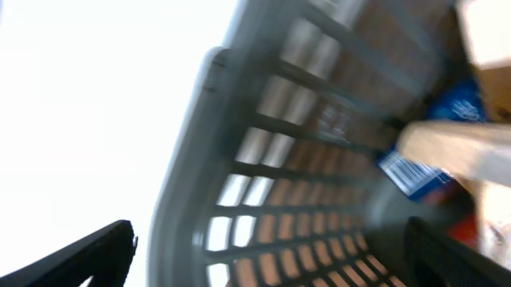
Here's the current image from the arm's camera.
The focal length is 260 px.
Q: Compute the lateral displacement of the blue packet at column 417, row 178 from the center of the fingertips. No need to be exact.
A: Right by 14 cm.
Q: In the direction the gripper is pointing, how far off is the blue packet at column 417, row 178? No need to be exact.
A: 11 cm.
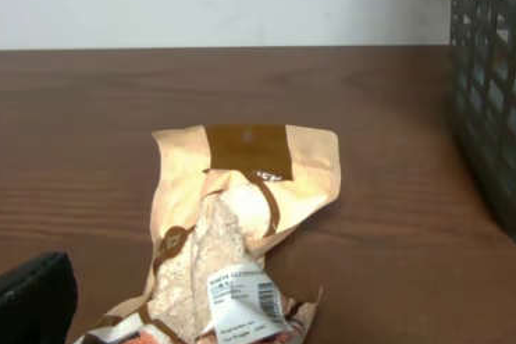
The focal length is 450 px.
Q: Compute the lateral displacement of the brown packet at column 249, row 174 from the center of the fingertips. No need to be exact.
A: Left by 3 cm.
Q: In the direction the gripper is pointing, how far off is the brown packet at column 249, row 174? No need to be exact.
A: 21 cm.
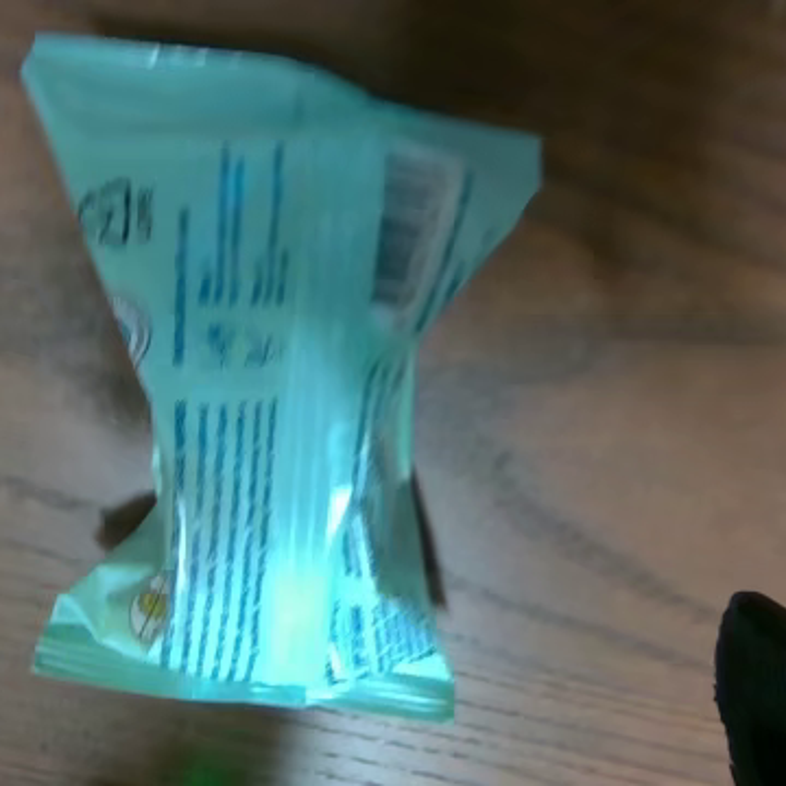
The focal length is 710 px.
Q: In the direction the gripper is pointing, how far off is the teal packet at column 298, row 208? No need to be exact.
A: 4 cm.
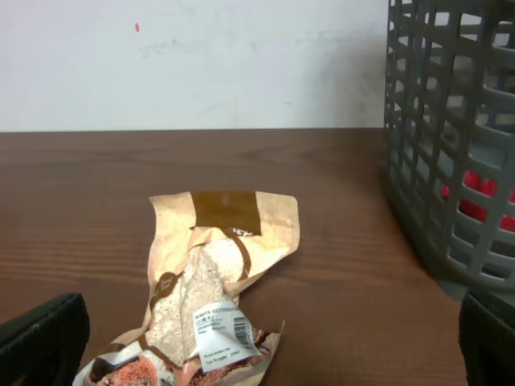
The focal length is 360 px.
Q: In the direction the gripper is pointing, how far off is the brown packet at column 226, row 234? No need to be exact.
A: 21 cm.
